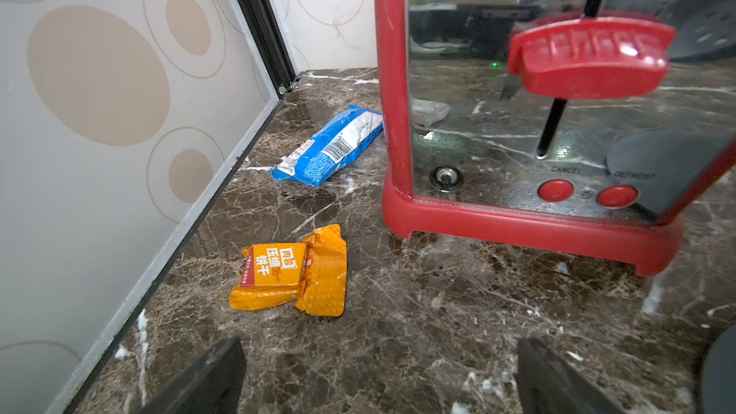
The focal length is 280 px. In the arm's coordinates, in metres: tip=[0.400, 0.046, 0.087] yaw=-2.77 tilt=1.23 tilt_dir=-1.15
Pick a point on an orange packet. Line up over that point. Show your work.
Orange packet: pixel (291, 271)
Going straight down, the gripper lands at: (397, 398)
Error right in the image ≈ -0.068 m
Error up in the image ≈ 0.066 m
Image right, in the arm's axes = (cos(yaw), sin(yaw)) = (cos(-2.77), sin(-2.77)) = (-0.932, -0.363)
Image up, in the arm's axes = (-sin(yaw), cos(yaw)) = (0.363, -0.932)
Move = error right × image right + error up × image up = -0.068 × (-0.932, -0.363) + 0.066 × (0.363, -0.932) = (0.087, -0.037) m
Target = tip + move = (0.400, 0.046) + (0.087, -0.037) = (0.487, 0.009) m
Distance to move = √(0.087² + (-0.037)²) = 0.095 m
Lined up to begin with (within 0.02 m)? 0.095 ≥ 0.02, so no
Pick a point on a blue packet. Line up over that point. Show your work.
Blue packet: pixel (329, 147)
Going straight down, the gripper lands at: (397, 398)
Error right in the image ≈ -0.053 m
Error up in the image ≈ 0.183 m
Image right, in the arm's axes = (cos(yaw), sin(yaw)) = (cos(-2.77), sin(-2.77)) = (-0.932, -0.363)
Image up, in the arm's axes = (-sin(yaw), cos(yaw)) = (0.363, -0.932)
Move = error right × image right + error up × image up = -0.053 × (-0.932, -0.363) + 0.183 × (0.363, -0.932) = (0.116, -0.151) m
Target = tip + move = (0.400, 0.046) + (0.116, -0.151) = (0.516, -0.105) m
Distance to move = √(0.116² + (-0.151)²) = 0.190 m
Lined up to begin with (within 0.02 m)? 0.190 ≥ 0.02, so no
